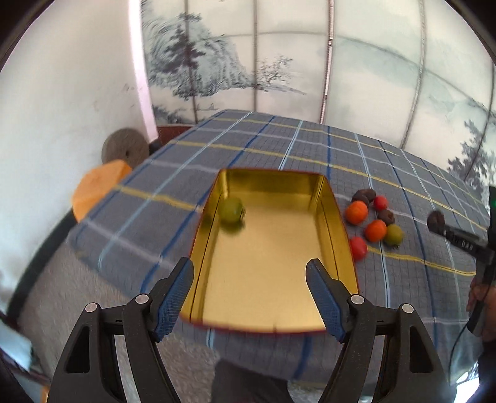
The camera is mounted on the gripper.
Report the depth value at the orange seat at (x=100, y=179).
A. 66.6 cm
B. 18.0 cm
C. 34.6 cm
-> A
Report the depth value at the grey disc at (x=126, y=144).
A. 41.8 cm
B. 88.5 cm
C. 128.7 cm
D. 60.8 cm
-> C
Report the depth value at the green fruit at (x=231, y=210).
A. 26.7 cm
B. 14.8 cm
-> A
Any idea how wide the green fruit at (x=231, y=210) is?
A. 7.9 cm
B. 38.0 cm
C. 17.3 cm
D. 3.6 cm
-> D
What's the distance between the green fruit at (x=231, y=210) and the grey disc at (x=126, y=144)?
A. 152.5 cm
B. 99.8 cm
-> A
